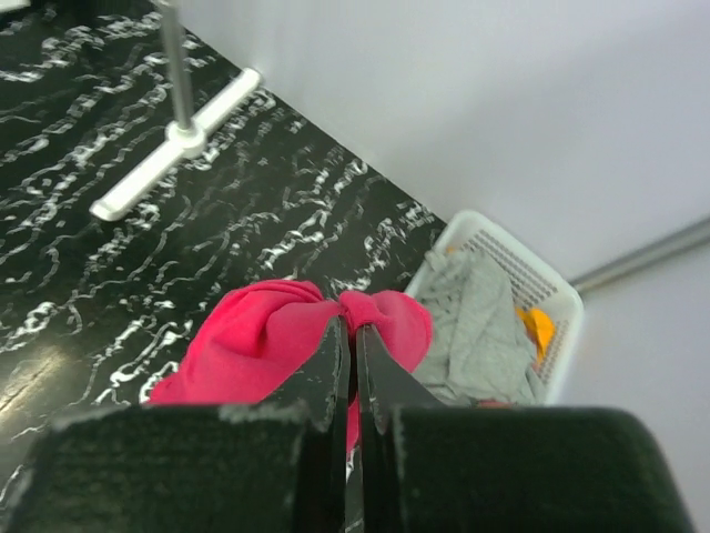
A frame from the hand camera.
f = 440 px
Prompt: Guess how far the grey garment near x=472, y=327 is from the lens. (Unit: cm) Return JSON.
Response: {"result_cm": 61.0}

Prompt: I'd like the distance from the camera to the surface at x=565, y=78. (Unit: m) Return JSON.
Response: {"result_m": 0.505}

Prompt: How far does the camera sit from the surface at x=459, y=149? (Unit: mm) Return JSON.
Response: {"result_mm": 667}

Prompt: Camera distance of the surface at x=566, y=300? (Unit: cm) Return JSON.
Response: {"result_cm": 71.4}

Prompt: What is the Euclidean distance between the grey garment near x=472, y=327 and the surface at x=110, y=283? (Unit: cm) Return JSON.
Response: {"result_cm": 50.4}

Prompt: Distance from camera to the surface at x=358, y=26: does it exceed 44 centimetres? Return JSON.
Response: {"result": true}

